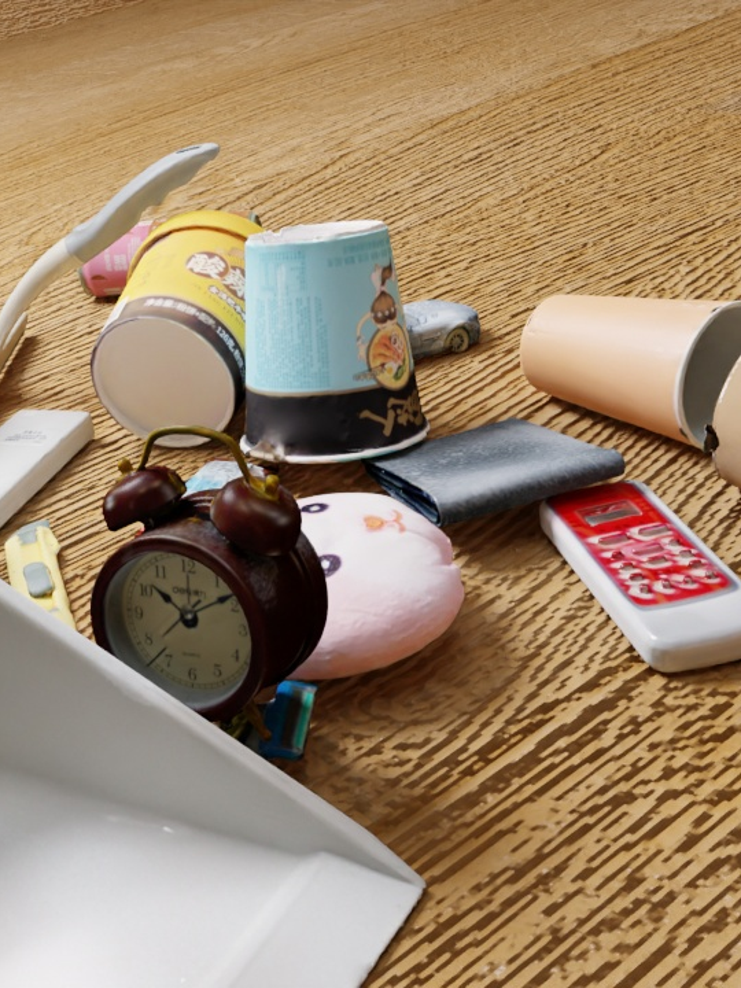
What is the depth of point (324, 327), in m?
0.649
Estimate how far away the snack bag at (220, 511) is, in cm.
67.4
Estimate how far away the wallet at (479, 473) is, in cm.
65.2
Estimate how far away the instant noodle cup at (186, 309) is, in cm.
78.3
